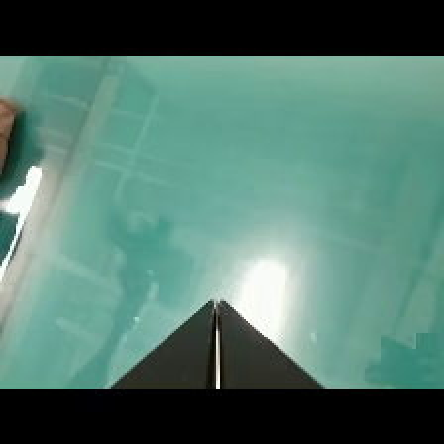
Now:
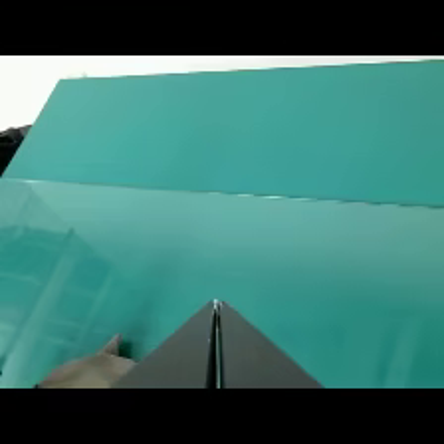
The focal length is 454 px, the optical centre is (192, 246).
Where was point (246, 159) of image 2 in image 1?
out of view
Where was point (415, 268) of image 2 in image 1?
out of view
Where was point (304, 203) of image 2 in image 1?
out of view
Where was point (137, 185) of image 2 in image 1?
out of view
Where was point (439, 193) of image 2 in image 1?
out of view
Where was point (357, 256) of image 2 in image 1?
out of view
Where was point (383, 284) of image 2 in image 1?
out of view
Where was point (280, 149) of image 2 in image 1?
out of view
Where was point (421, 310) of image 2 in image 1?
out of view
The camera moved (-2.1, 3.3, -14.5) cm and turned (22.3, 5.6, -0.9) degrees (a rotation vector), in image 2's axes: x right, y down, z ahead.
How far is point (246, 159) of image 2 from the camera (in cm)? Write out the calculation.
Same point in image 1: out of view, so can't triangulate
Estimated depth ≈ 83.0 cm
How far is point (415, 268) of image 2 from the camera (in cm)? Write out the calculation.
Same point in image 1: out of view, so can't triangulate
Estimated depth ≈ 62.1 cm
